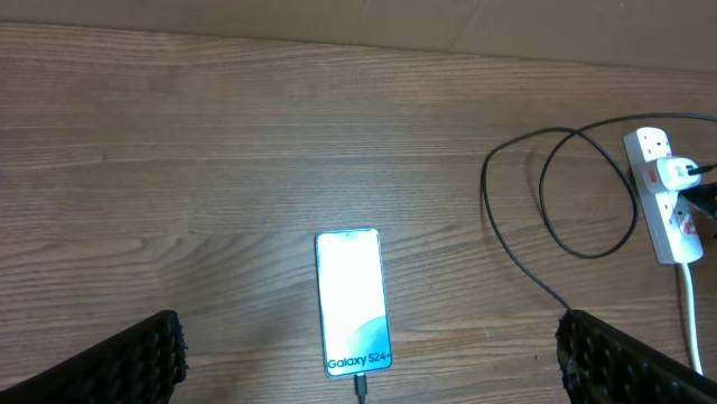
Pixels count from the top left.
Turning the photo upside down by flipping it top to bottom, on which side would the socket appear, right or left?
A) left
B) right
B
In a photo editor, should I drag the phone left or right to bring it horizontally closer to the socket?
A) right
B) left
A
